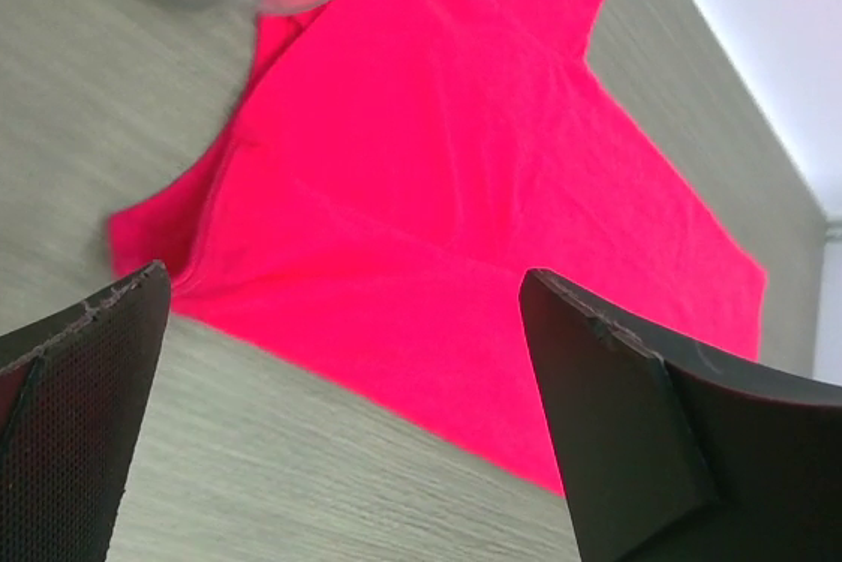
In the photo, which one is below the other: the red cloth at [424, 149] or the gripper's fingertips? The gripper's fingertips appear below the red cloth at [424, 149] in the photo.
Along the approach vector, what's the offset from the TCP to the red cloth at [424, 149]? 0.168 m from the fingertips.
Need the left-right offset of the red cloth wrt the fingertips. That's 0.041 m to the right.
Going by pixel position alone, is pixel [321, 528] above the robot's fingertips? No.
